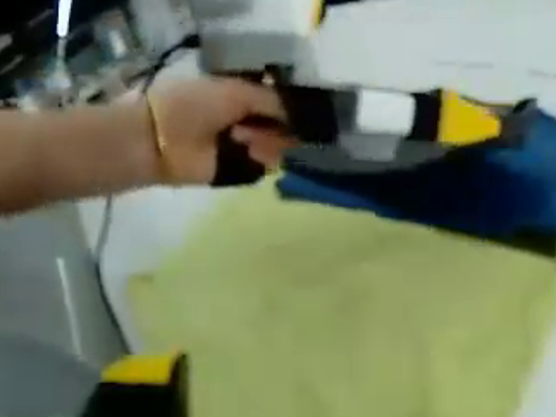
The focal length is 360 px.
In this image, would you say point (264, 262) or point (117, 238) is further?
point (117, 238)

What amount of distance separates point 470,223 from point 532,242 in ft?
0.166

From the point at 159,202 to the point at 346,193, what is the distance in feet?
0.966

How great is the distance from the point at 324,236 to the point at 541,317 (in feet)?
0.616

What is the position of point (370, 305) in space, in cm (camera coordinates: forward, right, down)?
(23.8, 6.2, 6.8)

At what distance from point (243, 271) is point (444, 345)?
0.186 m

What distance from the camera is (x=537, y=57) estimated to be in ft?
1.375

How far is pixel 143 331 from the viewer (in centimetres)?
31.9

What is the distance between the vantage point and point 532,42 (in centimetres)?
47.3

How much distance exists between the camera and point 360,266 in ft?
0.880

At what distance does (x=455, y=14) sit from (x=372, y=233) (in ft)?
2.524

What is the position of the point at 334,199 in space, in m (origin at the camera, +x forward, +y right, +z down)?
(0.341, 0.054, -0.009)

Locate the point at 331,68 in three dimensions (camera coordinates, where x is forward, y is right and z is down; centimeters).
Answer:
(67.3, 9.5, -27.7)

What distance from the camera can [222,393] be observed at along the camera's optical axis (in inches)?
9.26

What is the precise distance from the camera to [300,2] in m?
0.175

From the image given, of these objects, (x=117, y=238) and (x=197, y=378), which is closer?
(x=197, y=378)

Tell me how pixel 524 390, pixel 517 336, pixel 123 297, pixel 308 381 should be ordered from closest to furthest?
1. pixel 524 390
2. pixel 517 336
3. pixel 308 381
4. pixel 123 297

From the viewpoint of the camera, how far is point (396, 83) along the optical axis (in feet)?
1.659

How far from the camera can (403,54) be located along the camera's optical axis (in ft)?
1.991

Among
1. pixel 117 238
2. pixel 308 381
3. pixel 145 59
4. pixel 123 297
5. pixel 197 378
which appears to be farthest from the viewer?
pixel 145 59

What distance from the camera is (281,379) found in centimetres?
22.5

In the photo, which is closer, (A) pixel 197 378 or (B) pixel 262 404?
(B) pixel 262 404

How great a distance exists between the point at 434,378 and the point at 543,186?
17.6 centimetres
